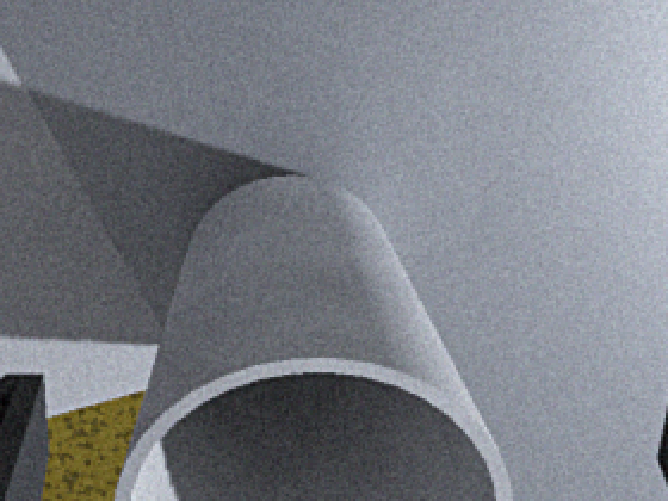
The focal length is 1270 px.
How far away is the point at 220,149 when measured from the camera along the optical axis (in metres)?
0.315

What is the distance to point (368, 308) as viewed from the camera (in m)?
0.251

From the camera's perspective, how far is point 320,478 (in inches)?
11.86

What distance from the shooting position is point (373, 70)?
308mm

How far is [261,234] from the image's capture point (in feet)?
0.931

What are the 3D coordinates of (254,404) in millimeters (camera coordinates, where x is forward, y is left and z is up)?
(320, 20, -39)

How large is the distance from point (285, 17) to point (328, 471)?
10.8cm

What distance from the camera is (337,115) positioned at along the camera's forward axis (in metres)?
0.313

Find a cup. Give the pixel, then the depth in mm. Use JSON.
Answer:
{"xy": [306, 464], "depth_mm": 306}

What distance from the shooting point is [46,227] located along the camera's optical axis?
0.322 metres

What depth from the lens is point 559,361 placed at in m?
0.352

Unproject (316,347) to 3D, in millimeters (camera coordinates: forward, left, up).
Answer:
(230, 3, -17)
